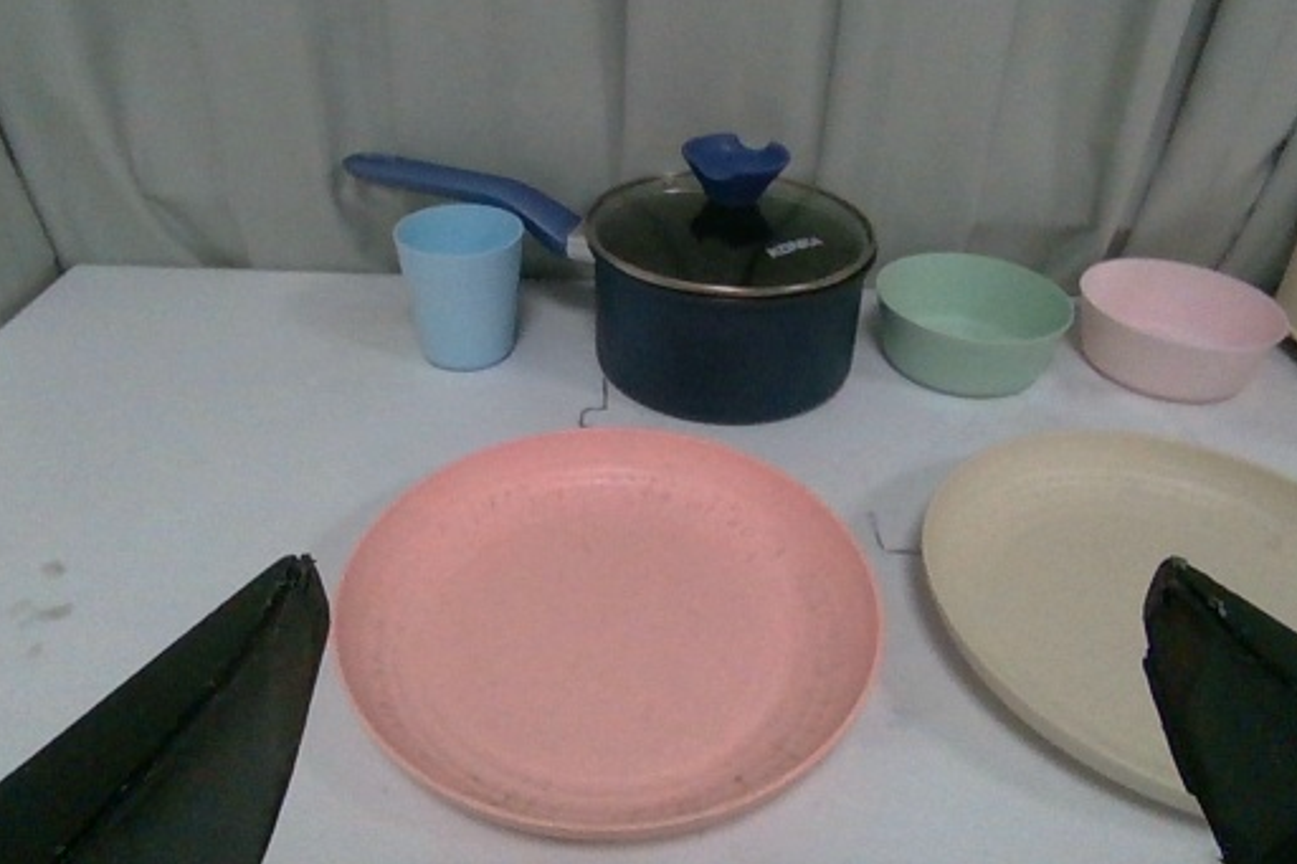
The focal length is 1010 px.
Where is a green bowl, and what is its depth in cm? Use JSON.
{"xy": [1004, 312], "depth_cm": 66.1}
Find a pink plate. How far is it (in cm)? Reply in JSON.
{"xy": [609, 632], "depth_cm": 44.2}
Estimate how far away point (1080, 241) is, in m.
0.688
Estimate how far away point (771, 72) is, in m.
0.619
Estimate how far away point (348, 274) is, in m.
0.729
